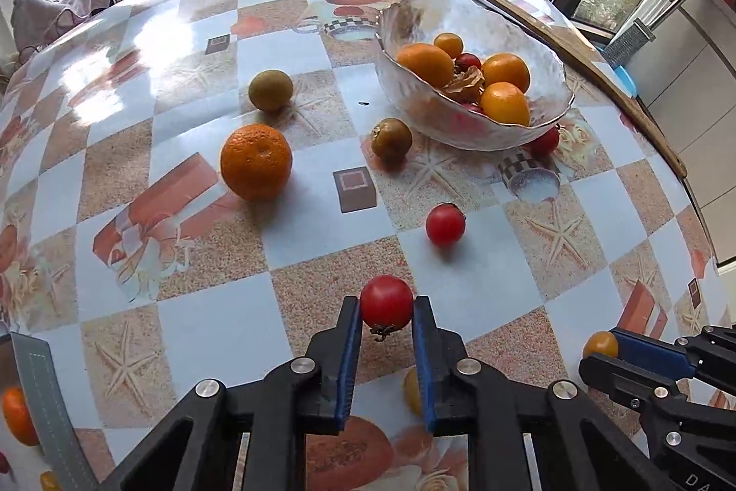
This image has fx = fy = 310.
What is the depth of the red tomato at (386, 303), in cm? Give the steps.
Real span ≈ 2.2 cm
Opposite edges: (372, 279), (401, 329)
Span in pixels = sqrt((401 - 372)^2 + (329 - 279)^2) = 58 px
Depth = focal length * real span / span in pixels = 310 * 2.2 / 58 = 11.8 cm
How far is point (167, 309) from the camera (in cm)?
12.5
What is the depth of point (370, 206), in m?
0.162
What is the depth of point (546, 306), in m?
0.156
